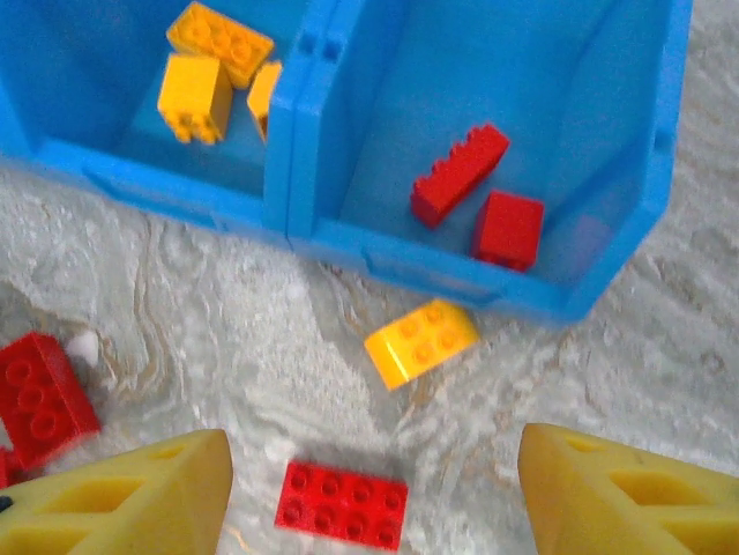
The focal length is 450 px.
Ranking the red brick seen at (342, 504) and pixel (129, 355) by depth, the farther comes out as pixel (129, 355).
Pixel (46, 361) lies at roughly 23.7 cm from the camera.
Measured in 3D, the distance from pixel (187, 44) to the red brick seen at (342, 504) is 29.0 cm.
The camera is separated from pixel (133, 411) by 25.4 cm.
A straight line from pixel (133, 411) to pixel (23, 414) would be 5.1 cm long.
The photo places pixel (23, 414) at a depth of 23.4 cm.
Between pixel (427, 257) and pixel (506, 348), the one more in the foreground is pixel (427, 257).
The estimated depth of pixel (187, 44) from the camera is 28.7 cm.
